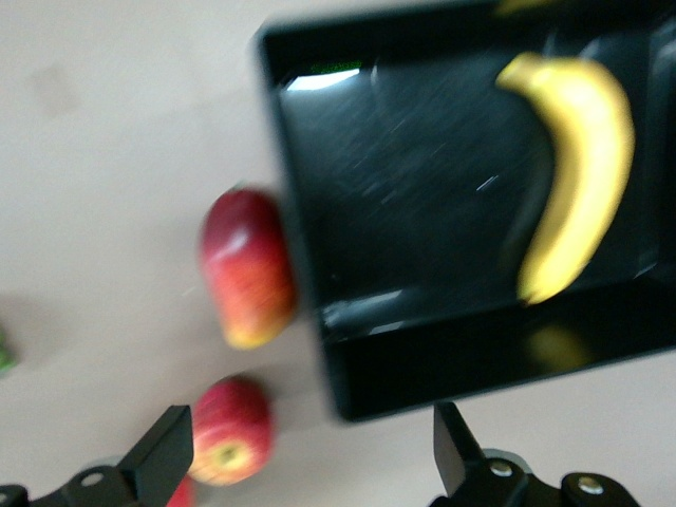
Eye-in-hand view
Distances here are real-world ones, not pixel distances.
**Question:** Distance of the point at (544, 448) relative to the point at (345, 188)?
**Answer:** 336mm

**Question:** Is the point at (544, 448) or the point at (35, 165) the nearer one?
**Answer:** The point at (35, 165)

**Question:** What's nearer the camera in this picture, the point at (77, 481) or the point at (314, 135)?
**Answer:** The point at (77, 481)

